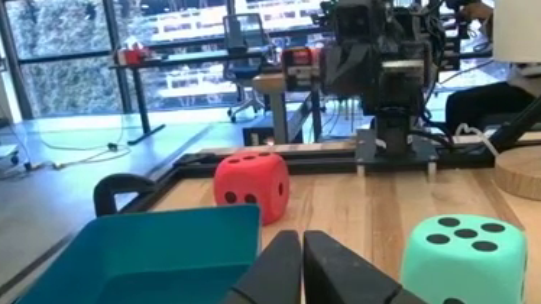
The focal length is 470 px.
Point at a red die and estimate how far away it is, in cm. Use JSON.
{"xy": [250, 177], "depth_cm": 58.6}
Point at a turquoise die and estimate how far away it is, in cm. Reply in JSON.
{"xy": [463, 271], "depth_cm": 32.9}
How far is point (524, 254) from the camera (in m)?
0.341
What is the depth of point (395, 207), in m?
0.610
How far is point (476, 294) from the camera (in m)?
0.327
